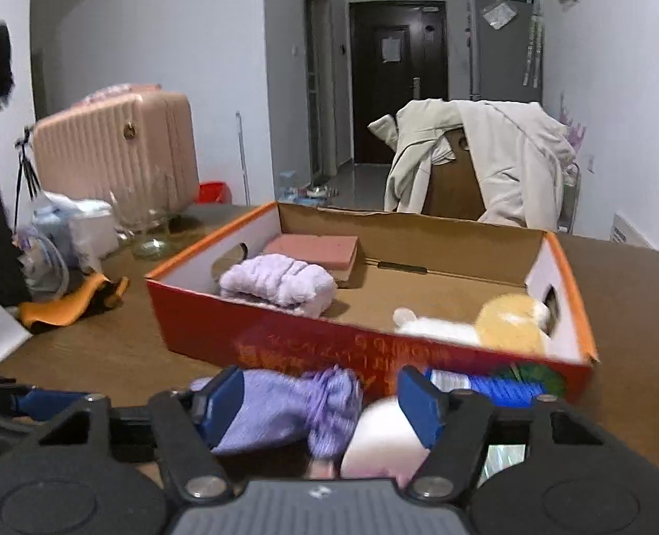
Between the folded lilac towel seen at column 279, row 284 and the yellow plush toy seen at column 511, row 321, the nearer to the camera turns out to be the yellow plush toy.
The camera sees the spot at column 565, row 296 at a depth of twenty-six centimetres.
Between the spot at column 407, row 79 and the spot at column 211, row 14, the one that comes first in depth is the spot at column 211, row 14.
